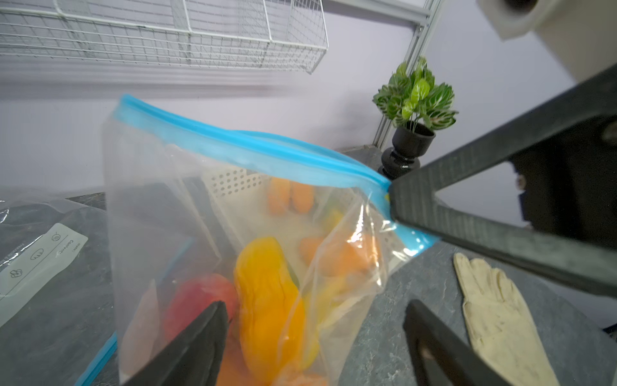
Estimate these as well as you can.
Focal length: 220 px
How distant is the spot at pixel x=495, y=357 from the spot at pixel x=567, y=317, in millimeters?
240 millimetres

The spot at pixel x=164, y=84 — depth, in millimeters?
433 millimetres

How far away from the viewer does the spot at pixel x=500, y=99 sit, in millimeters?
551 millimetres

How far from the spot at pixel x=500, y=99 is the spot at pixel x=518, y=347, in millimeters?
519 millimetres

What distance is the spot at pixel x=64, y=369 from the camera at, in millimeters?
255 millimetres

Check if the spot at pixel x=495, y=357 is closer to camera than the spot at pixel x=567, y=317. (yes/no)
yes

So how far away from us is the spot at pixel x=518, y=347 in this picture, in millimeters?
366 millimetres

Guess how far the spot at pixel x=164, y=24 is from the lens. Report lengths in millimeters.
372 millimetres

